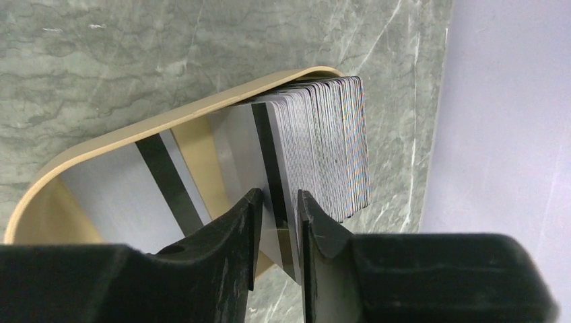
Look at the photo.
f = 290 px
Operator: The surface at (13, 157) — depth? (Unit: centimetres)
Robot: Roughly 12.8 cm.
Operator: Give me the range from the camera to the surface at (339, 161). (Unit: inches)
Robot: Roughly 6.6 in.
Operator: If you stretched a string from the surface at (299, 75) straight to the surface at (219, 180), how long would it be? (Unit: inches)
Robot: Roughly 3.2 in.
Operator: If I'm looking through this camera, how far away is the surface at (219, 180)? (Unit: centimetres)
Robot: Roughly 18.4 cm.
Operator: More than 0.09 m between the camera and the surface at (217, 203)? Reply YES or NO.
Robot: YES.
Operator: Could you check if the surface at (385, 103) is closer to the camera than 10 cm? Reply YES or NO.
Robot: NO.
